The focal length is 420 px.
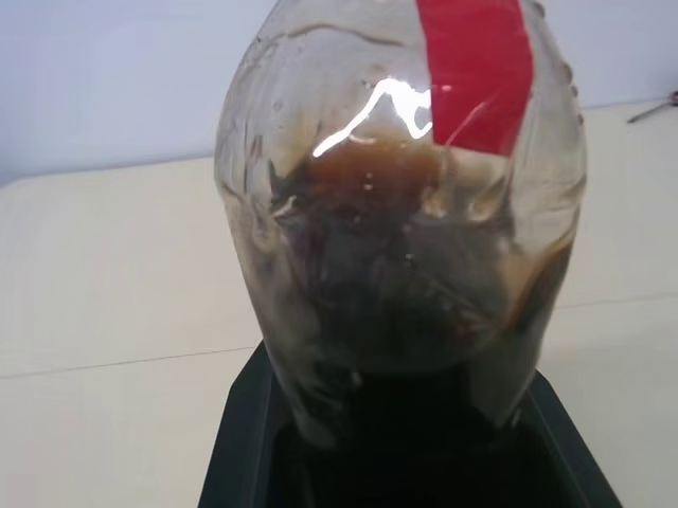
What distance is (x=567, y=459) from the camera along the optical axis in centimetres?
6.1

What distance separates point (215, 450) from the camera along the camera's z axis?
0.213ft

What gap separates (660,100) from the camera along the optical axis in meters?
0.479

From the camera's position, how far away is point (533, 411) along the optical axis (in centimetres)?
6.6

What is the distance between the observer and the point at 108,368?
21.2 centimetres
